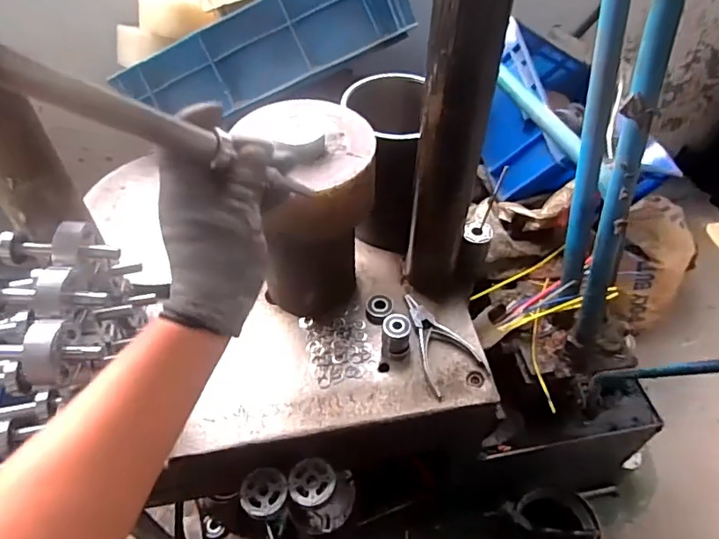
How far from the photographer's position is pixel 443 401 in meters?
0.59

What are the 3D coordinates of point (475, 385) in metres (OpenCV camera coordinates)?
(0.129, 0.130, 0.602)

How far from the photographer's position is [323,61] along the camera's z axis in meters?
0.74

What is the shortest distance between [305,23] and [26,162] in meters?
0.42

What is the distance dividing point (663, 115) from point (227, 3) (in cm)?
118.6

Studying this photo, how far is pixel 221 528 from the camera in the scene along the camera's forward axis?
2.939 ft

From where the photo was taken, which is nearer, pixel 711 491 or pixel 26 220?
pixel 26 220

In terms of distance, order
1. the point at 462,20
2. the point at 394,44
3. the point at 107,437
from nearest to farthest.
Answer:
the point at 107,437, the point at 462,20, the point at 394,44

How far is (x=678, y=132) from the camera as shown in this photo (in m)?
1.44

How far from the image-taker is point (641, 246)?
1.08m

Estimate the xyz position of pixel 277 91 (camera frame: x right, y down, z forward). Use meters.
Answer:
(-0.115, -0.250, 0.756)

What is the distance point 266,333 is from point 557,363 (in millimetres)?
410

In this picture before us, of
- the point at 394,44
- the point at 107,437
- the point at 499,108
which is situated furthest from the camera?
the point at 499,108

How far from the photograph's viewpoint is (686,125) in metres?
1.43

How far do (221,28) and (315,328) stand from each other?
42.6 cm

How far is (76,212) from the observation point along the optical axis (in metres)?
0.53

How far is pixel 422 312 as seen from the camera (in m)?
0.65

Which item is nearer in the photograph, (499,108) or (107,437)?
(107,437)

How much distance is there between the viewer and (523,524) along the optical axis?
0.75 m

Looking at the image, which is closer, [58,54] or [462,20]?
[462,20]

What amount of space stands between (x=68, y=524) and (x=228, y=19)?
0.64m

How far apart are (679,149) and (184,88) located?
136.3cm

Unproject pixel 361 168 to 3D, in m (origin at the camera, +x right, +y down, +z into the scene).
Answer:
(0.002, -0.095, 0.506)
